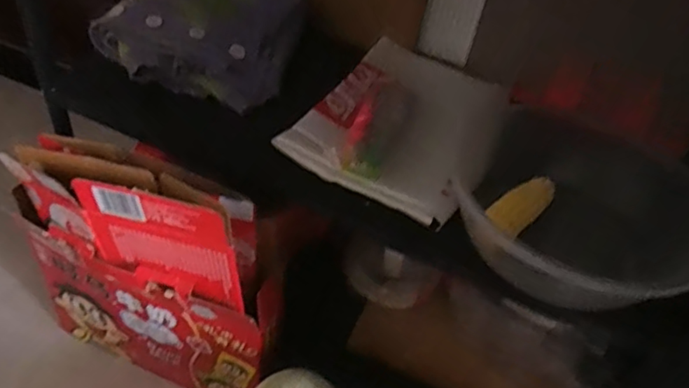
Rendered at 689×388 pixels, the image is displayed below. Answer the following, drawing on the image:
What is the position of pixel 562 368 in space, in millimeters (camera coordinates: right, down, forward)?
(304, 244, 785)

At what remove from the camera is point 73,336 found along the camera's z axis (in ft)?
3.318

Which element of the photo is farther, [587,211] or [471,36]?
[471,36]

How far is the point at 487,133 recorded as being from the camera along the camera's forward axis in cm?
77.3

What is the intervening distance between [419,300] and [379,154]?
359 millimetres

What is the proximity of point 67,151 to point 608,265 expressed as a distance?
0.679 meters

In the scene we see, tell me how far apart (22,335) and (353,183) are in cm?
72.7

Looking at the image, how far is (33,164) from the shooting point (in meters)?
0.707

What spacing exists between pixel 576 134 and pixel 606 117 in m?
0.188

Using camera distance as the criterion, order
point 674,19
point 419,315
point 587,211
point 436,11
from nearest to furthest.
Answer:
point 587,211 < point 674,19 < point 436,11 < point 419,315

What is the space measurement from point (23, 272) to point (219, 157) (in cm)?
58.5

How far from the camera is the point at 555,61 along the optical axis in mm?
851

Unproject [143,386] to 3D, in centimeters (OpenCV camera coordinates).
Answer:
(-34.6, 33.0, 96.7)

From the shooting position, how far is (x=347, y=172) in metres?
0.707

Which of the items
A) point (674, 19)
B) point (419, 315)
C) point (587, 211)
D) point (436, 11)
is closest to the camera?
point (587, 211)

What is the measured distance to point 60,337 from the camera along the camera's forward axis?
1.003 metres

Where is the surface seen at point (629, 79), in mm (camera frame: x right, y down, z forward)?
(426, -171, 842)

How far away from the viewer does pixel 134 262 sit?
0.735 meters

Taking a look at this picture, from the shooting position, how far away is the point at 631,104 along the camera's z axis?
2.809 feet

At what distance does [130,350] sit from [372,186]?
1.740 ft

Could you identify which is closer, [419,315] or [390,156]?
[390,156]

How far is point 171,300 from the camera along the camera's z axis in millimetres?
737

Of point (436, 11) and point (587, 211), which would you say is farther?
point (436, 11)
